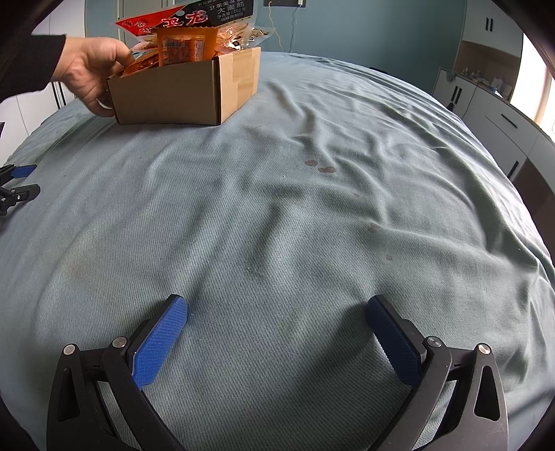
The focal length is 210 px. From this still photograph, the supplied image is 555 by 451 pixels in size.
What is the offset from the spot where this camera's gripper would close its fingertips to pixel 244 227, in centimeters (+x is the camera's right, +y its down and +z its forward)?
(-2.2, -4.2, 0.6)

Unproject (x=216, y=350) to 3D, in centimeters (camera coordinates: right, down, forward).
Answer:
(-3.0, 5.6, 9.2)

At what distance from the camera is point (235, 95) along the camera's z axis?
0.216m

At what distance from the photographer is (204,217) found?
0.455ft

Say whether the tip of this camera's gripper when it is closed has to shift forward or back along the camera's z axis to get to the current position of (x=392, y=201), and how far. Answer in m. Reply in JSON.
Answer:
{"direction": "forward", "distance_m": 0.026}

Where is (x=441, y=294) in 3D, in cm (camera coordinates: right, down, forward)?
(11.2, 4.0, 11.0)

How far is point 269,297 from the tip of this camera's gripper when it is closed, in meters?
0.020

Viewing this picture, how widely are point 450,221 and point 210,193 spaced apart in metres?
0.208

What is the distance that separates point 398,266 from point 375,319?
4.6 centimetres

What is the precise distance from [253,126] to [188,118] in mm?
81

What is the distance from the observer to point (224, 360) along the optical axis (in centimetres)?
8.9

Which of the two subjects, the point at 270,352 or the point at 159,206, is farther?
the point at 159,206

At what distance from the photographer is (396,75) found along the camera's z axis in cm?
121.2

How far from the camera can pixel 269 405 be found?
7.7 cm

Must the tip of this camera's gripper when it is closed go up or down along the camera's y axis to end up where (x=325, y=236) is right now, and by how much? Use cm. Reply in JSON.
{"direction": "up", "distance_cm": 3.6}

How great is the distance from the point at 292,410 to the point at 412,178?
0.212m

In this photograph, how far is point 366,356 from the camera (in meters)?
0.091

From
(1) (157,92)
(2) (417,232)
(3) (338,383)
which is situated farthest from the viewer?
(1) (157,92)

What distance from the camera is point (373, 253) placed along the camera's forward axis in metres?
0.127

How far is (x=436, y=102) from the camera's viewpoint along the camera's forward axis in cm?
53.2

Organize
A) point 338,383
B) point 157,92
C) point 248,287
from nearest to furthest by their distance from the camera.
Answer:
point 338,383
point 248,287
point 157,92

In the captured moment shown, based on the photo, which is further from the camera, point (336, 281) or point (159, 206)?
point (159, 206)

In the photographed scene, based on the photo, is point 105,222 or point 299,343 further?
point 105,222

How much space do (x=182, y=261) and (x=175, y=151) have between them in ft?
0.407

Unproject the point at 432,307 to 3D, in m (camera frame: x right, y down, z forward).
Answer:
(0.100, 0.046, 0.105)

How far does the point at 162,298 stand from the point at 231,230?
0.196ft

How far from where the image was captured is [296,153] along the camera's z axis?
0.183 metres
